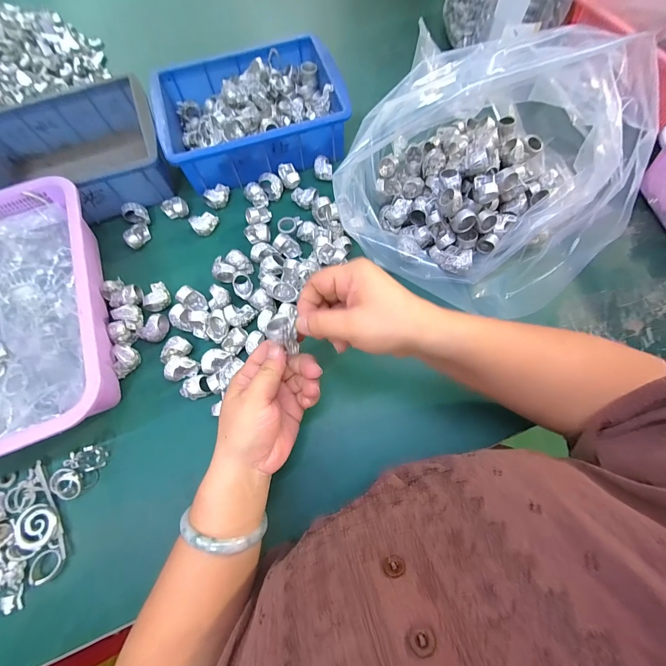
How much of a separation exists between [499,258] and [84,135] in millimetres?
614

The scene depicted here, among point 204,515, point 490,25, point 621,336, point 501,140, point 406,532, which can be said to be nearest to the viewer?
point 406,532

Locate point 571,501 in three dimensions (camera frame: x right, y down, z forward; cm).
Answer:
(13.9, 9.9, 18.1)

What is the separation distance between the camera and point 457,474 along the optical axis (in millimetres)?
229

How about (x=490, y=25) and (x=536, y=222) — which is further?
(x=490, y=25)

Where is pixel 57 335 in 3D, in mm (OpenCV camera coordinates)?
(-297, 3, 338)

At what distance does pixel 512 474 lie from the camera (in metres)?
0.21

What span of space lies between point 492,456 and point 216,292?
0.33m

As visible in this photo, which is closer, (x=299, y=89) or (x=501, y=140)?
(x=501, y=140)

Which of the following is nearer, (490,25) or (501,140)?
(501,140)

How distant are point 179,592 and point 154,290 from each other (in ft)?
0.99

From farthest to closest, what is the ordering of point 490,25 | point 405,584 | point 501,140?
point 490,25, point 501,140, point 405,584

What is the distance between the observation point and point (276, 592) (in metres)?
0.20

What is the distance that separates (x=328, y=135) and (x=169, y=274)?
0.922ft

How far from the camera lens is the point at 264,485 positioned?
0.26m

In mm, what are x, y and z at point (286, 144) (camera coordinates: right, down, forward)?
(-61, -249, 415)

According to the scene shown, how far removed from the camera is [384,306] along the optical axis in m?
0.23

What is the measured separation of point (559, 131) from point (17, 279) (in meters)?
0.64

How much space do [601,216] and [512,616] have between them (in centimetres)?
35.0

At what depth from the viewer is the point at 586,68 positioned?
291 millimetres

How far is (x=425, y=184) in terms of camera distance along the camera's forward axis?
1.273 ft

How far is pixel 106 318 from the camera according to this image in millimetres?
371

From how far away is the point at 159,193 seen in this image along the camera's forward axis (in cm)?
43.1
